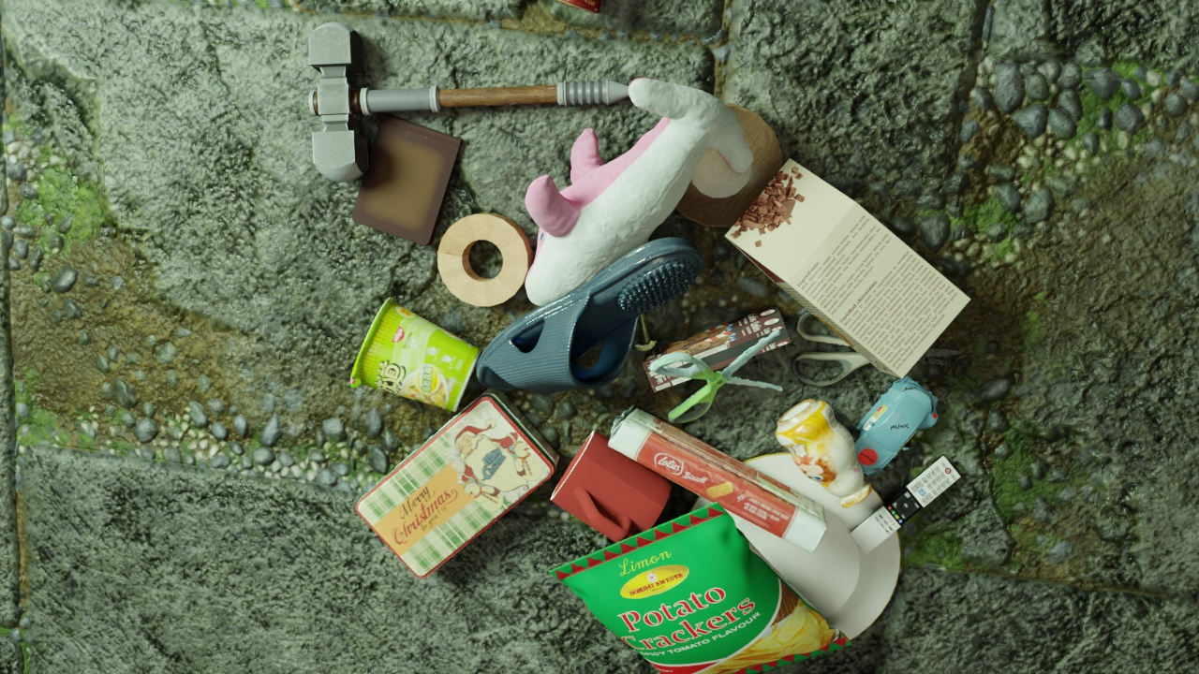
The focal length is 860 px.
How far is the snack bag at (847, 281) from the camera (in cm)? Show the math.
Endpoints: (759, 195), (934, 342)
Actual size ~ 21.6 cm
Size in the image = sqrt((934 - 759)**2 + (342 - 195)**2) = 229 px
Distance = focal length * actual size / size in the image = 860 * 21.6 / 229 = 81.1 cm
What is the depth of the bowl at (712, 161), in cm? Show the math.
Endpoints: (758, 114), (702, 225)
Actual size ~ 12.1 cm
Size in the image = sqrt((758 - 702)**2 + (225 - 114)**2) = 124 px
Distance = focal length * actual size / size in the image = 860 * 12.1 / 124 = 83.9 cm
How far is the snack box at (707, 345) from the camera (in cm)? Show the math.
Endpoints: (646, 374), (784, 323)
Actual size ~ 14.7 cm
Size in the image = sqrt((784 - 646)**2 + (374 - 323)**2) = 147 px
Distance = focal length * actual size / size in the image = 860 * 14.7 / 147 = 86.0 cm
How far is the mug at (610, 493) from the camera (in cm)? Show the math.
Endpoints: (569, 464), (655, 523)
Actual size ~ 10.5 cm
Size in the image = sqrt((655 - 569)**2 + (523 - 464)**2) = 104 px
Distance = focal length * actual size / size in the image = 860 * 10.5 / 104 = 86.8 cm
